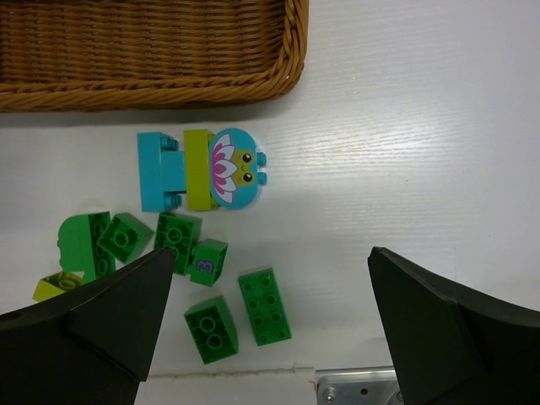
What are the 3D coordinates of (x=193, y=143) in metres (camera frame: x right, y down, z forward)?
(-0.064, -0.049, 0.259)

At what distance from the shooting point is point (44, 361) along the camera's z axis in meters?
0.067

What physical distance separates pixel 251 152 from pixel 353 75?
0.111 meters

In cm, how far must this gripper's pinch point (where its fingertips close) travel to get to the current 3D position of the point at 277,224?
14.2

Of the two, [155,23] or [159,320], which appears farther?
[155,23]

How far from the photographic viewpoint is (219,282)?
11.69 inches

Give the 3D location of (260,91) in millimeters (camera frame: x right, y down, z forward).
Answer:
(-11, -78, 225)

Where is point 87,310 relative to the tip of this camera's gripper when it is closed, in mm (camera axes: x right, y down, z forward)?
(-44, 4, -67)

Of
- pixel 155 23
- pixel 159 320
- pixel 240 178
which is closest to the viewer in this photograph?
pixel 159 320

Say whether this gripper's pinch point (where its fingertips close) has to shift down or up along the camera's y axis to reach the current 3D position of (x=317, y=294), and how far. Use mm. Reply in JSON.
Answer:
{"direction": "down", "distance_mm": 56}

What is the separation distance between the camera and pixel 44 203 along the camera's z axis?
30.3cm

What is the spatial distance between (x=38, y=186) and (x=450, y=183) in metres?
0.366

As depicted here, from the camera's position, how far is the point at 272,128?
0.285m

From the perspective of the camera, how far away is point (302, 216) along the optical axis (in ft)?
0.946

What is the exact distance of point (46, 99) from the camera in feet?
0.771

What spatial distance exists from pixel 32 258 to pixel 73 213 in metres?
0.061

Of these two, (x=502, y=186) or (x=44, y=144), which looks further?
(x=44, y=144)

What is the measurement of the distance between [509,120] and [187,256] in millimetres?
289

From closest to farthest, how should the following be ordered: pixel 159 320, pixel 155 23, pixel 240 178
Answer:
pixel 159 320
pixel 240 178
pixel 155 23

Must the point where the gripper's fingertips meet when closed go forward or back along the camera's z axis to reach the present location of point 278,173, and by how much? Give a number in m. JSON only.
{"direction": "forward", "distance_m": 0.138}

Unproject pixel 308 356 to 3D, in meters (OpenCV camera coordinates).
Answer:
(0.029, 0.135, 0.297)

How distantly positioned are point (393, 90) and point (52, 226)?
0.327 m

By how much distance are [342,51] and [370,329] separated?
0.789 feet

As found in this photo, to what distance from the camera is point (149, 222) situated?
11.73 inches

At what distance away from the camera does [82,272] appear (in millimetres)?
295

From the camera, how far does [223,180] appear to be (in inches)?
10.21

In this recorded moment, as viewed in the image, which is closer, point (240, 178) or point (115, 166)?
point (240, 178)
